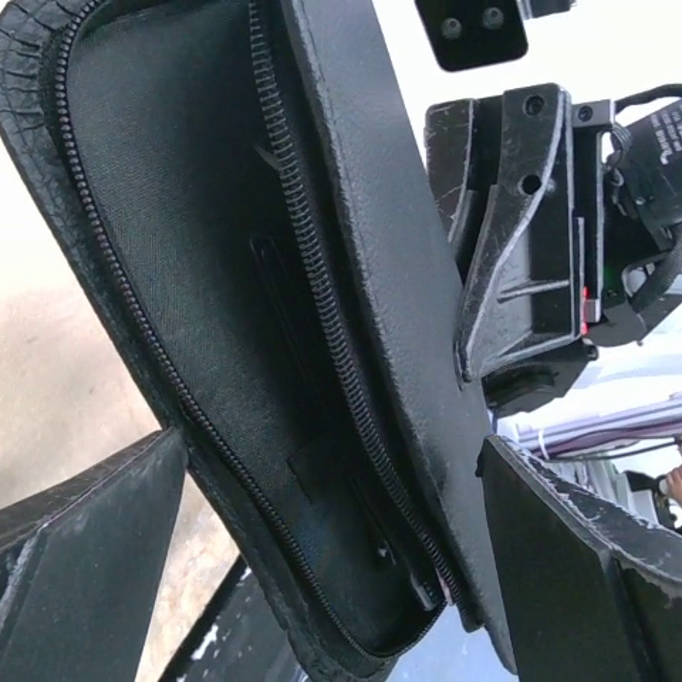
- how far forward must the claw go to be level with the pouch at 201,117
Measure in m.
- 0.042 metres
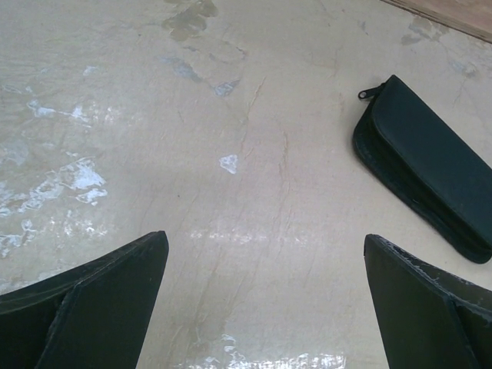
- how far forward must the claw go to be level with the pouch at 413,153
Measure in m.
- 0.154 metres
